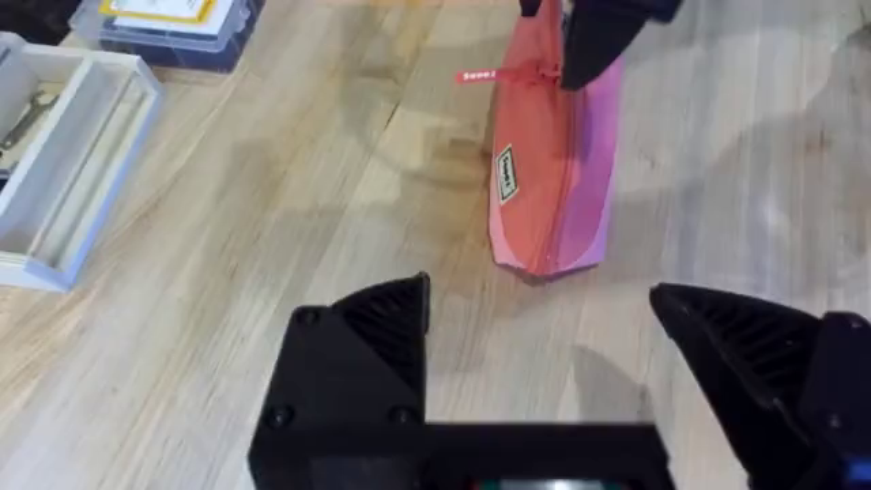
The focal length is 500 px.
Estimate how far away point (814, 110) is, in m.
0.411
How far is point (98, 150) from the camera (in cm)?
38.1
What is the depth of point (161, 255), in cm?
35.8
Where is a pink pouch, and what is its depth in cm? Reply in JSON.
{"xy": [554, 135], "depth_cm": 29.8}
